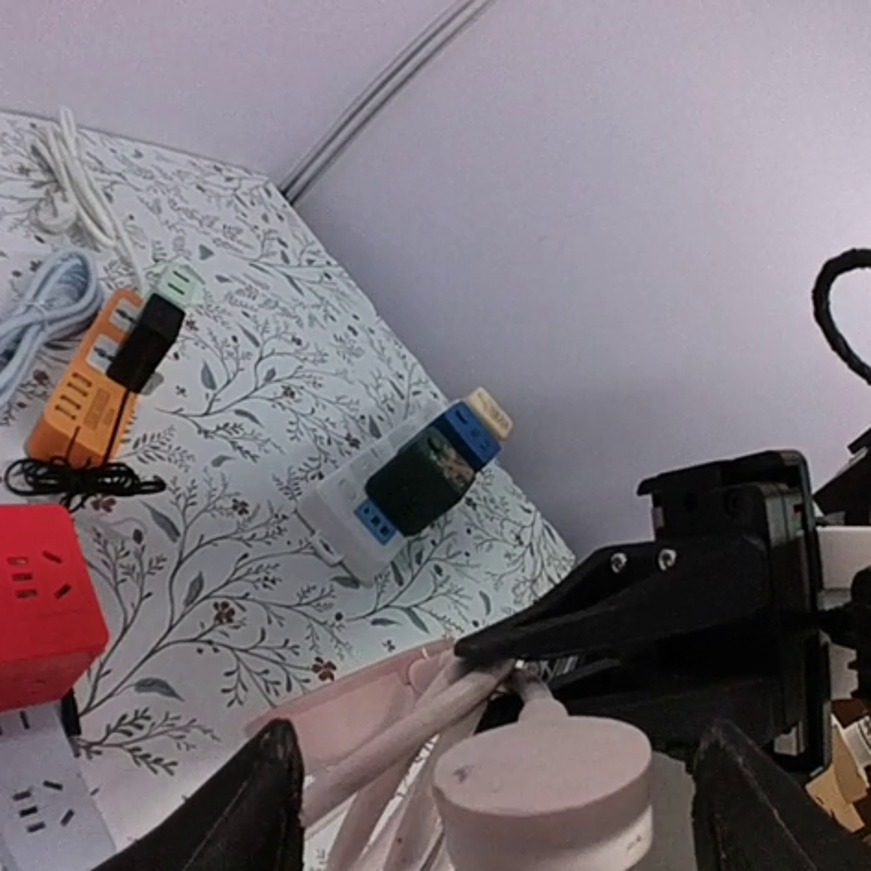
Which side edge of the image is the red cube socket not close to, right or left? right
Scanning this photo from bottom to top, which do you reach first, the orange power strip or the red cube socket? the red cube socket
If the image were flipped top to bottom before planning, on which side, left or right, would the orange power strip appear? left
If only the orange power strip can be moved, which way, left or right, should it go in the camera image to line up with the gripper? right
